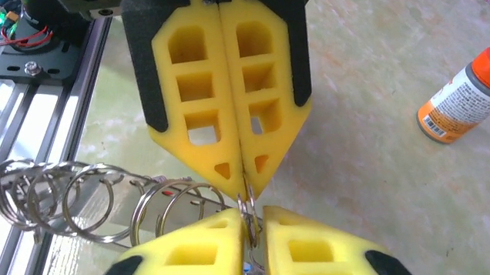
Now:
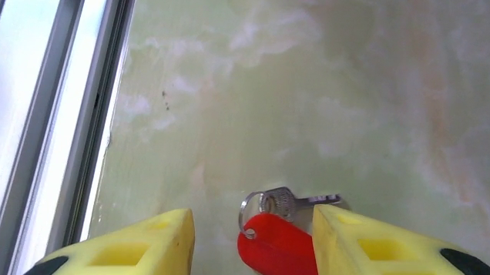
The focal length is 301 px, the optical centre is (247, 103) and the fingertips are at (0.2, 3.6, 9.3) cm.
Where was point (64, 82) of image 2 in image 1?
[53, 146]
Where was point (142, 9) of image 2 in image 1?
[92, 109]
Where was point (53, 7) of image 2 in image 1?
[49, 115]
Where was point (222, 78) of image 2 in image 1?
[130, 133]
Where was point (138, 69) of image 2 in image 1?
[90, 134]
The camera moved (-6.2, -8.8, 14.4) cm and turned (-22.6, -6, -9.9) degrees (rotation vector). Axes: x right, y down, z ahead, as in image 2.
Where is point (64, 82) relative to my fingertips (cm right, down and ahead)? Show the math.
Match in image 1: (53, 146)
Lens distortion: small
Corrected for the turn = (53, 146) rotated by (22.6, 6, 9.9) degrees = (94, -5)
Disparity in y = -5 - 82 = -87 px
Pixels from centre = -5 - 103 = -108 px
Depth = (focal length * move down - pixels from centre * move ahead) / disparity = (301 * (-8.8) - (-108) * 14.4) / (-87) = (-2648.8 - (-1555.2)) / (-87) = -1093.6 / (-87) = 12.6 cm
Right of the camera = (x - centre x) * depth / focal length = (64 - 247) * 12.6 / 301 = -7.7 cm
Down from the camera = (y - centre y) * depth / focal length = (82 - 103) * 12.6 / 301 = -0.9 cm
From the fingertips = (right, down, depth) - fingertips = (-7.7, -0.9, 12.6) - (0.2, 3.6, 9.3) = (-7.9, -4.5, 3.3) cm
Between the fingers? no
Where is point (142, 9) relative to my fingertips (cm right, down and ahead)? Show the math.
Match in image 1: (92, 109)
Lens distortion: small
Corrected for the turn = (92, 109) rotated by (22.6, 6, 9.9) degrees = (130, -38)
Disparity in y = -38 - 9 = -47 px
Pixels from centre = -38 - 103 = -141 px
Depth = (focal length * move down - pixels from centre * move ahead) / disparity = (301 * (-8.8) - (-141) * 14.4) / (-47) = (-2648.8 - (-2030.4)) / (-47) = -618.4 / (-47) = 13.2 cm
Right of the camera = (x - centre x) * depth / focal length = (142 - 247) * 13.2 / 301 = -4.6 cm
Down from the camera = (y - centre y) * depth / focal length = (9 - 103) * 13.2 / 301 = -4.1 cm
From the fingertips = (right, down, depth) - fingertips = (-4.6, -4.1, 13.2) - (0.2, 3.6, 9.3) = (-4.8, -7.7, 3.9) cm
Between the fingers? no
